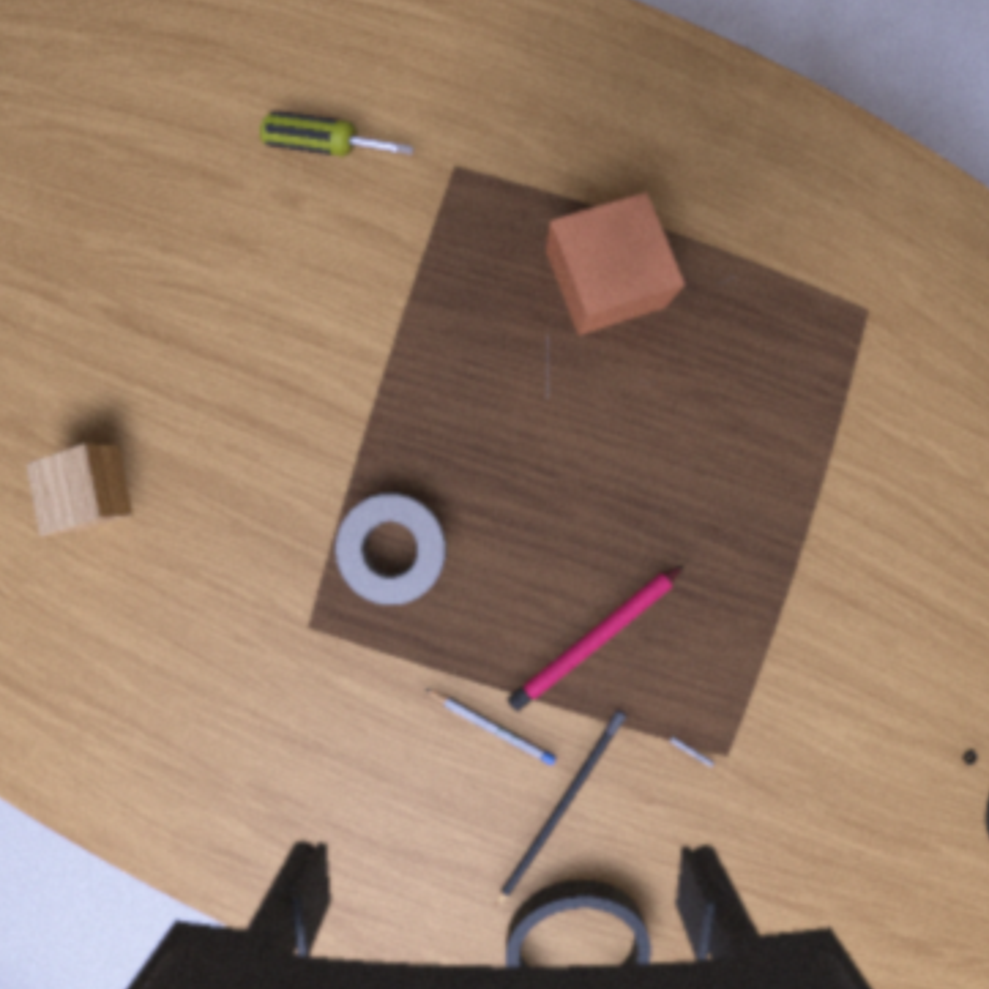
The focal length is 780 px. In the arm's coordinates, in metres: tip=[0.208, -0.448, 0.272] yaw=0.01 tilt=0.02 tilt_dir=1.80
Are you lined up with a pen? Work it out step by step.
Pen: at (594, 640)
Going straight down, the gripper lands at: (508, 627)
Offset right in the picture ~ 0.048 m
Offset up in the picture ~ -0.004 m
Picture right, in the arm's axes = (cos(yaw), sin(yaw)) = (cos(0.01), sin(0.01)) = (1.000, 0.010)
Picture up, in the arm's axes = (-sin(yaw), cos(yaw)) = (-0.010, 1.000)
Move = offset right * picture right + offset up * picture up = 0.048 * (1.000, 0.010) + (-0.004) * (-0.010, 1.000) = (0.048, -0.004) m
Target = tip + move = (0.208, -0.448) + (0.048, -0.004) = (0.256, -0.452) m
Length of the move = sqrt(0.048**2 + (-0.004)**2) = 0.048 m
Lined up (within 0.02 m)? 0.048 >= 0.02, so no
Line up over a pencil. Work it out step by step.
Pencil: at (495, 728)
Going straight down, the gripper lands at: (508, 627)
Offset right in the picture ~ -0.007 m
Offset up in the picture ~ -0.058 m
Picture right, in the arm's axes = (cos(yaw), sin(yaw)) = (cos(0.01), sin(0.01)) = (1.000, 0.010)
Picture up, in the arm's axes = (-sin(yaw), cos(yaw)) = (-0.010, 1.000)
Move = offset right * picture right + offset up * picture up = -0.007 * (1.000, 0.010) + (-0.058) * (-0.010, 1.000) = (-0.006, -0.058) m
Target = tip + move = (0.208, -0.448) + (-0.006, -0.058) = (0.202, -0.506) m
Length of the move = sqrt((-0.006)**2 + (-0.058)**2) = 0.058 m
Lined up before the move (within 0.02 m)? 0.058 >= 0.02, so no
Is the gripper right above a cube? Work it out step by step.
Cube: at (613, 263)
Going straight down, the gripper lands at: (508, 627)
Offset right in the picture ~ 0.052 m
Offset up in the picture ~ 0.195 m
Picture right, in the arm's axes = (cos(yaw), sin(yaw)) = (cos(0.01), sin(0.01)) = (1.000, 0.010)
Picture up, in the arm's axes = (-sin(yaw), cos(yaw)) = (-0.010, 1.000)
Move = offset right * picture right + offset up * picture up = 0.052 * (1.000, 0.010) + 0.195 * (-0.010, 1.000) = (0.050, 0.196) m
Target = tip + move = (0.208, -0.448) + (0.050, 0.196) = (0.258, -0.252) m
Length of the move = sqrt(0.050**2 + 0.196**2) = 0.202 m
Lined up (within 0.02 m)? 0.202 >= 0.02, so no
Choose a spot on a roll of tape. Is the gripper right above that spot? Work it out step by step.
Roll of tape: at (364, 566)
Going straight down, the gripper lands at: (508, 627)
Offset right in the picture ~ -0.080 m
Offset up in the picture ~ 0.037 m
Picture right, in the arm's axes = (cos(yaw), sin(yaw)) = (cos(0.01), sin(0.01)) = (1.000, 0.010)
Picture up, in the arm's axes = (-sin(yaw), cos(yaw)) = (-0.010, 1.000)
Move = offset right * picture right + offset up * picture up = -0.080 * (1.000, 0.010) + 0.037 * (-0.010, 1.000) = (-0.080, 0.036) m
Target = tip + move = (0.208, -0.448) + (-0.080, 0.036) = (0.128, -0.412) m
Length of the move = sqrt((-0.080)**2 + 0.036**2) = 0.088 m
Lined up (within 0.02 m)? 0.088 >= 0.02, so no
